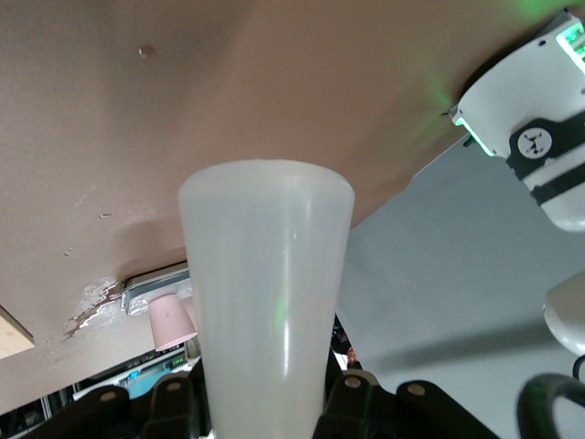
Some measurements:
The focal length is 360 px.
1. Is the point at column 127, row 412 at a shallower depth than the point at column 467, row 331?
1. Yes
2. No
1.
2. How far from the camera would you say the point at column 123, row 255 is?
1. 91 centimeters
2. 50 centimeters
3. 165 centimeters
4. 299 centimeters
2.
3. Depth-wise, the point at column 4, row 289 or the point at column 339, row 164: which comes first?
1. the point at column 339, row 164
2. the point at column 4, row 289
2.
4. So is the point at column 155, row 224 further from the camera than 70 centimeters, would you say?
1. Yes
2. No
2.
